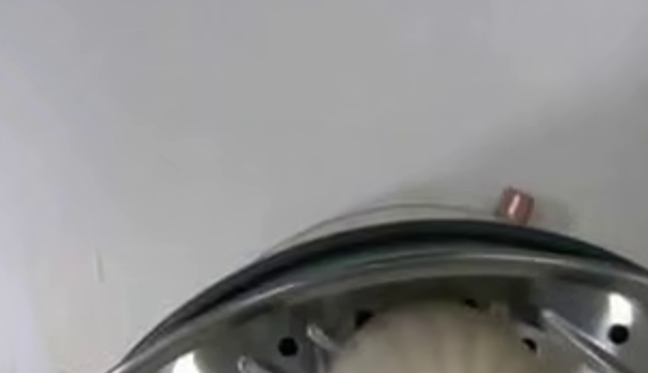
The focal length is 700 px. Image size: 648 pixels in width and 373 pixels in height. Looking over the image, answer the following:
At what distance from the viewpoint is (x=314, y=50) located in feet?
1.242

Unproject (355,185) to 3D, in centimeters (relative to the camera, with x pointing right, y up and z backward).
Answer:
(1.8, 0.0, -37.9)

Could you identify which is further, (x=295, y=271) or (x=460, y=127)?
(x=460, y=127)

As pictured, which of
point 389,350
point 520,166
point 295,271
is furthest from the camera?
point 520,166

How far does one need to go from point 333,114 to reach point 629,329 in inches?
7.85

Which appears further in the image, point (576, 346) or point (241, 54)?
point (241, 54)

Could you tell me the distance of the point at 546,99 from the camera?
37.2 centimetres

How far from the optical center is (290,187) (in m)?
0.381

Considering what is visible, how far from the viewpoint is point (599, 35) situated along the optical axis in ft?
1.211

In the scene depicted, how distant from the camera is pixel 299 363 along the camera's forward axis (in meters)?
0.235

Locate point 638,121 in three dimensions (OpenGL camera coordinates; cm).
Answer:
(17.0, 3.6, -36.9)

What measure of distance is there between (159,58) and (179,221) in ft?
0.277

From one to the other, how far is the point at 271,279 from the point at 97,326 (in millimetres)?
246

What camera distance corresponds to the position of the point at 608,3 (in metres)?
0.369

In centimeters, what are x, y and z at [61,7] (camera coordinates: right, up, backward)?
(-13.1, 8.9, -38.5)

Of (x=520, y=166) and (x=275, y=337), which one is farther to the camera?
(x=520, y=166)

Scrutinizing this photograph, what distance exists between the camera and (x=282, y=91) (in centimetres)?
38.0

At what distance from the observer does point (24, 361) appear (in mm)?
392

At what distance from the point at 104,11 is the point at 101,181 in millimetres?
86

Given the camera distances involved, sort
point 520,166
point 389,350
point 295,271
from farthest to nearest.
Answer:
point 520,166 > point 389,350 > point 295,271

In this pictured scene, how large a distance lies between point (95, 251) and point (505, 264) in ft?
0.911

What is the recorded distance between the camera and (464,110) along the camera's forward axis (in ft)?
1.228

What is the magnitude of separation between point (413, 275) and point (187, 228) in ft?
0.777
